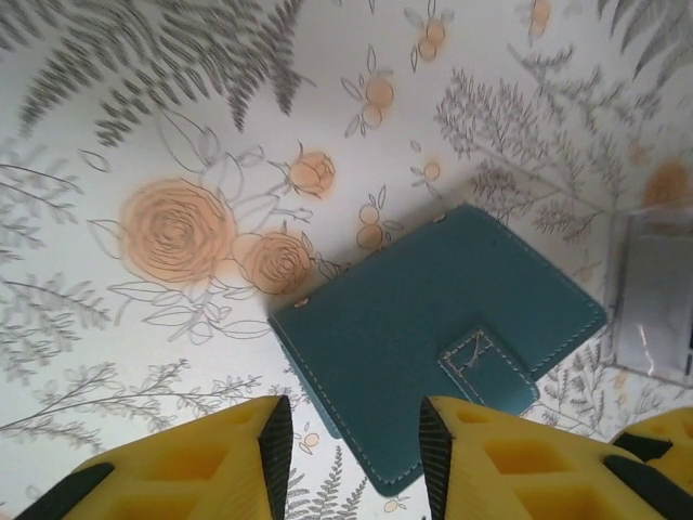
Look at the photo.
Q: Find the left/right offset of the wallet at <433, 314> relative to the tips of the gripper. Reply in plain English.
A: The lateral offset of the wallet at <433, 314> from the gripper fingertips is 1.2 inches to the right.
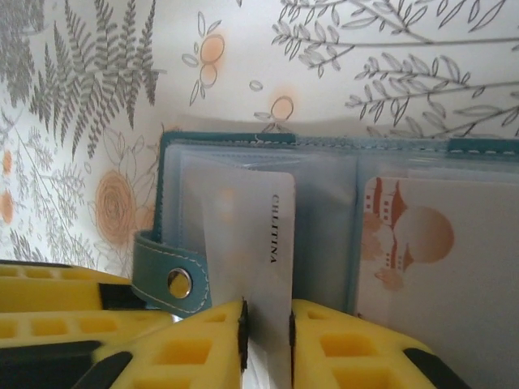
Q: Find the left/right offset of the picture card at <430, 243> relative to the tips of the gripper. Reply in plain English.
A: The lateral offset of the picture card at <430, 243> from the gripper fingertips is 1.4 inches to the right.
